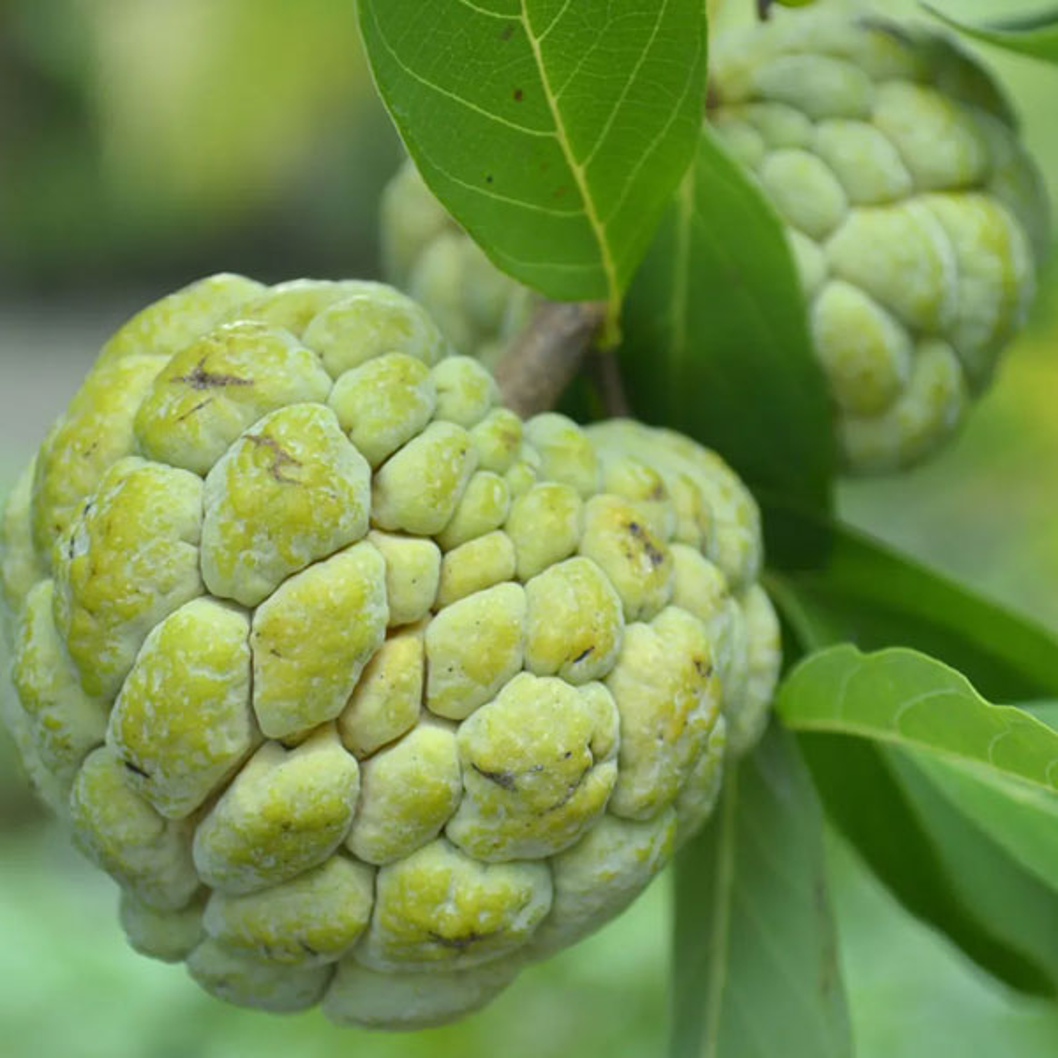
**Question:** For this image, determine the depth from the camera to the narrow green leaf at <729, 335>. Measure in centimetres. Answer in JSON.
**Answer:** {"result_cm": 30.4}

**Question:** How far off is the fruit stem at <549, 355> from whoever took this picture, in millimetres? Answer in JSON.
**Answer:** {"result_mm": 282}

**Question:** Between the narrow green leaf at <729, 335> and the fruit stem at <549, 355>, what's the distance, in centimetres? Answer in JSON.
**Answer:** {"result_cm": 3.3}

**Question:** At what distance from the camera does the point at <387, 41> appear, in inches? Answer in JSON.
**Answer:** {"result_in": 9.6}

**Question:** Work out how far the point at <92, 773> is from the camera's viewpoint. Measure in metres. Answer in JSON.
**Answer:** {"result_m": 0.249}

